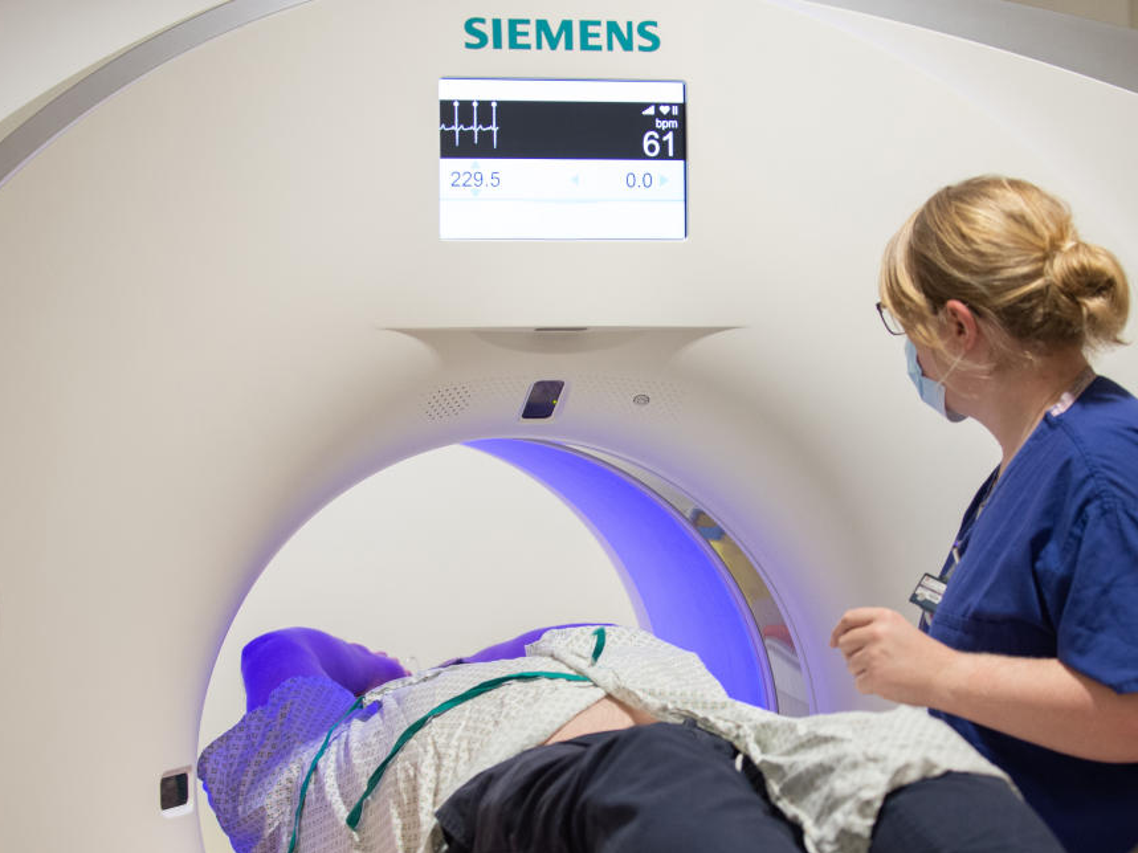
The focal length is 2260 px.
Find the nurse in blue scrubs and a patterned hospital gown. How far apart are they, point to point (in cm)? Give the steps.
Nurse in blue scrubs: at (1083, 584), depth ≈ 217.0 cm
Patterned hospital gown: at (496, 733), depth ≈ 245.2 cm
Gap in the image plane ≈ 59.9 cm
Depth gap = 245.2 - 217.0 = 28.2 cm
Total distance = sqrt(gap in the image plane^2 + depth gap^2) = sqrt(59.9^2 + 28.2^2) = 66.2 cm
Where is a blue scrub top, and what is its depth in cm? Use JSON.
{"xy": [1130, 625], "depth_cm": 213.0}
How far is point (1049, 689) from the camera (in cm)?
215.2
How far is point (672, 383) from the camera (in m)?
2.691
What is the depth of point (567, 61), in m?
2.618
